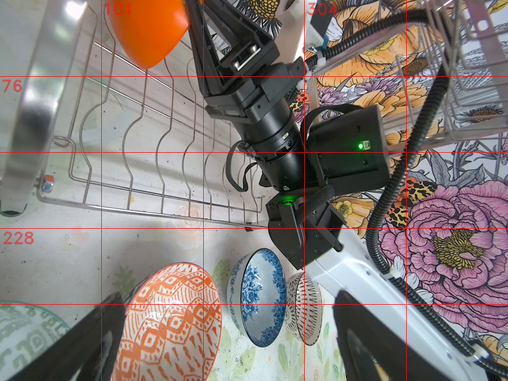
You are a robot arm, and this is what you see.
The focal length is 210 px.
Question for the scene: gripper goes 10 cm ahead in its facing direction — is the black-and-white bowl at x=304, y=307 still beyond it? Yes.
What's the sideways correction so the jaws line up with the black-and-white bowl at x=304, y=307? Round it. Close to 15 cm right.
